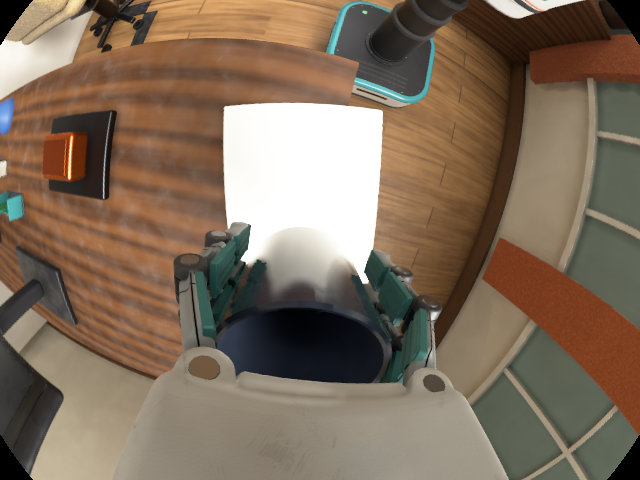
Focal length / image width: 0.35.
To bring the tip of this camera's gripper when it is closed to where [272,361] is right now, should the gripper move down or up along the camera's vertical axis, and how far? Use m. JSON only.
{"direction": "down", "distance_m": 0.059}

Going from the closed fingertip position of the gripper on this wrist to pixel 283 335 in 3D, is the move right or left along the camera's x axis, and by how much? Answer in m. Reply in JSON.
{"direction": "left", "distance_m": 0.019}

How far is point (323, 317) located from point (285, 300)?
4.53 inches

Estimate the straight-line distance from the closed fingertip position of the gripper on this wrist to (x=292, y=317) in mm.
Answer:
62

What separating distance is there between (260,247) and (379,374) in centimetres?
10.8

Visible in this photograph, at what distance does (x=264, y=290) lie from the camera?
88mm

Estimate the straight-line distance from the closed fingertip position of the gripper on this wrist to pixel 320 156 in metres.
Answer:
0.197

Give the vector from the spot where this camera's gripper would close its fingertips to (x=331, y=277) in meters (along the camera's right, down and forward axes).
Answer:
(0.014, -0.008, -0.046)

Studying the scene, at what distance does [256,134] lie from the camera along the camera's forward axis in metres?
0.267

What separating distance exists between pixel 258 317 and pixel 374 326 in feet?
0.349

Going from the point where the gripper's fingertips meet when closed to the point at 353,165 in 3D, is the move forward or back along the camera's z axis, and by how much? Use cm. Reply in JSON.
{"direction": "forward", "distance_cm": 15.2}

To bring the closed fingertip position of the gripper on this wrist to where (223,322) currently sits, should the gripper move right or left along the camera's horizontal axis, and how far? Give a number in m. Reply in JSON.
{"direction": "left", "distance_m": 0.030}

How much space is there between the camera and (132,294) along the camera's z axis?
0.329m

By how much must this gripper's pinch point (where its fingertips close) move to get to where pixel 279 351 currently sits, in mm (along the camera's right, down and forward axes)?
(-20, 57, 2)

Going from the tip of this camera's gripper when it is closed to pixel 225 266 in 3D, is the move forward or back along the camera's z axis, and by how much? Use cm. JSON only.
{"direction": "back", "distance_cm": 4.4}

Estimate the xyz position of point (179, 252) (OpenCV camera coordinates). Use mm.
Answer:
(-227, 20, 315)

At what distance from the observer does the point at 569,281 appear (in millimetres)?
534

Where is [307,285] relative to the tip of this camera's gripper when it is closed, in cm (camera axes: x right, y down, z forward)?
(0.4, -0.6, -5.7)

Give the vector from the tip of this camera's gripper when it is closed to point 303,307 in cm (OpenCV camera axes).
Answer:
(0.3, 0.0, -6.8)

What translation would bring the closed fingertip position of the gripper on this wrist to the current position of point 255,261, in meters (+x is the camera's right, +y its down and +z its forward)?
(-0.028, -0.012, -0.021)
